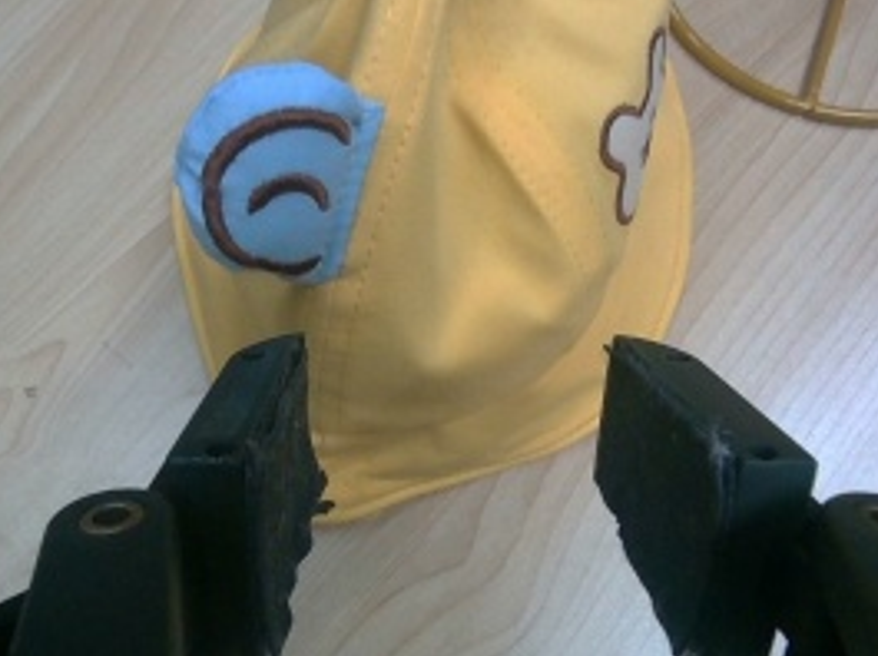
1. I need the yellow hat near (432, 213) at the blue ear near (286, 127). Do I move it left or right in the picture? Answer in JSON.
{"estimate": "left"}
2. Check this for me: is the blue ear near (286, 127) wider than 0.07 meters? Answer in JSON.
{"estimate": false}
